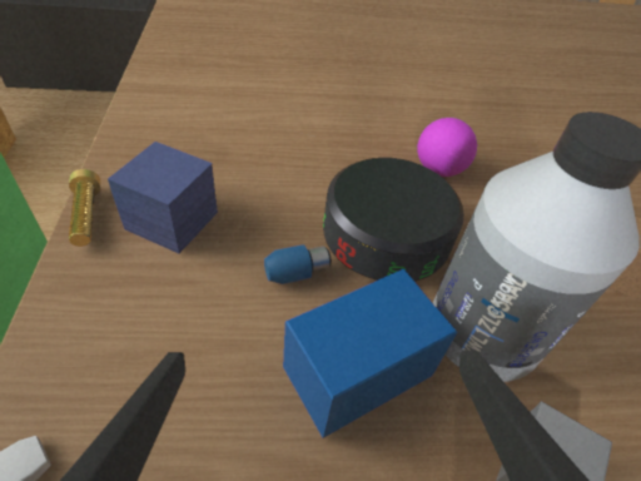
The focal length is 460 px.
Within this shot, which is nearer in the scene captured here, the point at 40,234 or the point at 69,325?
the point at 69,325

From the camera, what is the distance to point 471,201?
0.34 metres

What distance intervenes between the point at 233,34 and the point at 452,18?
0.882 feet

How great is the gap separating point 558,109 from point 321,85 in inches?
8.89

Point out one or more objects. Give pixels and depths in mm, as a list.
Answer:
- bottle (543,246): 177 mm
- bolt (83,206): 284 mm
- cube (574,442): 194 mm
- can (391,218): 269 mm
- block (363,350): 199 mm
- plug (296,263): 262 mm

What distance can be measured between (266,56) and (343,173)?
22.8 centimetres

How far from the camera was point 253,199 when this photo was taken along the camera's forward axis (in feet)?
1.05

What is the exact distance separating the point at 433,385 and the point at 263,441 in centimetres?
9.0

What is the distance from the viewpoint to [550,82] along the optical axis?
0.47 m

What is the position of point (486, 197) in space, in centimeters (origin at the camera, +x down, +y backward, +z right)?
(-1.9, -19.9, 7.1)

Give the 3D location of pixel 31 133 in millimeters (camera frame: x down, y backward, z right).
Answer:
(-386, -1672, -1042)

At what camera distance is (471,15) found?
1.880 ft

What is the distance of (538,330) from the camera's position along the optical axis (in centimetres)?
20.6

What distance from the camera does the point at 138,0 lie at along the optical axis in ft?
5.60

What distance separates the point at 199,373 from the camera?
0.764 feet

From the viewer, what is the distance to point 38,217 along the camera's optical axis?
1.41 metres

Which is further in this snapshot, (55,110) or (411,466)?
(55,110)

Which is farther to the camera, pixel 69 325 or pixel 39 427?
pixel 69 325
